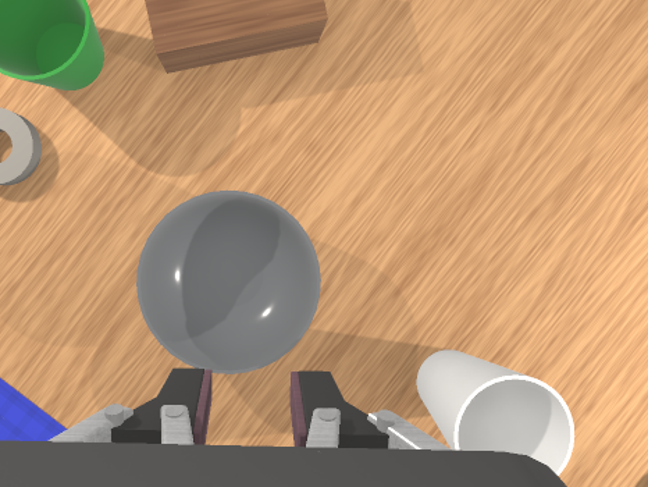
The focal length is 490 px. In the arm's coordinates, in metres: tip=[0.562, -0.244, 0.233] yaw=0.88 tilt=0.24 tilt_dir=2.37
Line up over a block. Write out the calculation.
Block: pixel (237, 11)
Going straight down, the gripper lands at: (247, 270)
Error right in the picture ≈ -0.014 m
Error up in the picture ≈ 0.218 m
Picture right, in the arm's axes = (cos(yaw), sin(yaw)) = (cos(0.88), sin(0.88)) = (0.637, 0.771)
Picture up, in the arm's axes = (-sin(yaw), cos(yaw)) = (-0.771, 0.637)
Move = error right × picture right + error up × picture up = -0.014 × (0.637, 0.771) + 0.218 × (-0.771, 0.637) = (-0.177, 0.128) m
New position = tip + move = (0.562, -0.244) + (-0.177, 0.128) = (0.385, -0.116) m
Length of the move = √((-0.177)² + 0.128²) = 0.218 m
Lined up before moving (within 0.02 m)? 0.218 ≥ 0.02, so no
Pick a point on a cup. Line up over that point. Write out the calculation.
Cup: pixel (495, 408)
Going straight down, the gripper lands at: (247, 270)
Error right in the picture ≈ 0.223 m
Error up in the picture ≈ -0.114 m
Picture right, in the arm's axes = (cos(yaw), sin(yaw)) = (cos(0.88), sin(0.88)) = (0.637, 0.771)
Picture up, in the arm's axes = (-sin(yaw), cos(yaw)) = (-0.771, 0.637)
Move = error right × picture right + error up × picture up = 0.223 × (0.637, 0.771) + (-0.114) × (-0.771, 0.637) = (0.230, 0.099) m
New position = tip + move = (0.562, -0.244) + (0.230, 0.099) = (0.792, -0.145) m
Length of the move = √(0.230² + 0.099²) = 0.250 m
Lined up before moving (within 0.02 m)? 0.250 ≥ 0.02, so no
